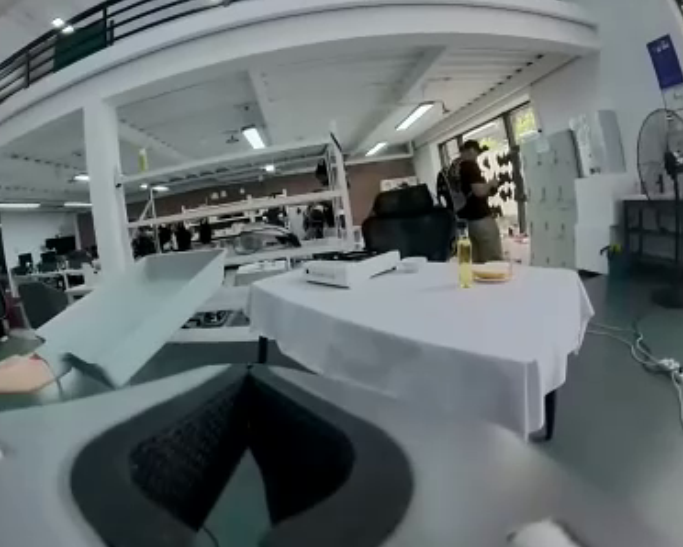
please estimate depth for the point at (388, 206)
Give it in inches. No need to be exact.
Roughly 65 in.

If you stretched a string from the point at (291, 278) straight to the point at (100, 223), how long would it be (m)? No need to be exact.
Roughly 1.89 m.

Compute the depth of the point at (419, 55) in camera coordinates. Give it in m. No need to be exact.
Roughly 2.71 m.

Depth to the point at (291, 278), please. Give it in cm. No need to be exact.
Roughly 129 cm.

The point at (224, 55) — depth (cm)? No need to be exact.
Roughly 164 cm.

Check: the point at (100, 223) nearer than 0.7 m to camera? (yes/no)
No.

